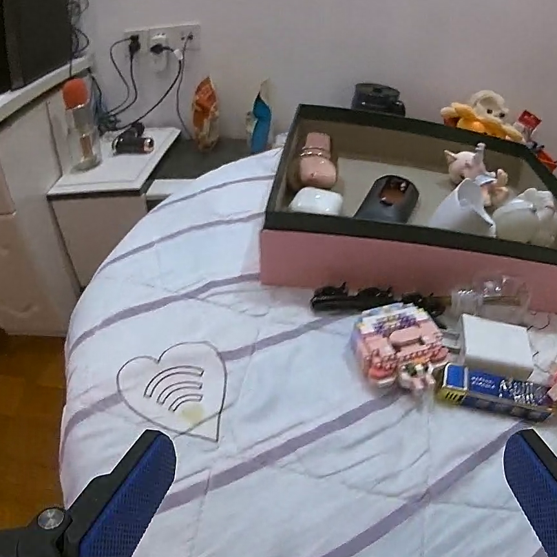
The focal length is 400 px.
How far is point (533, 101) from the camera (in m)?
1.077
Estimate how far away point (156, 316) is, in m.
0.239
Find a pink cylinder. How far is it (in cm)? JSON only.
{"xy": [318, 165], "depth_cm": 33.2}
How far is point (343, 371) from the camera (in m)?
0.233
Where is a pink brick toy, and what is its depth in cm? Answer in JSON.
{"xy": [398, 346], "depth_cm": 22.2}
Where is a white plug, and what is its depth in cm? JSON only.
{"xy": [466, 210], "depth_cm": 27.7}
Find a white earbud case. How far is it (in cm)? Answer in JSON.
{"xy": [317, 201], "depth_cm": 31.5}
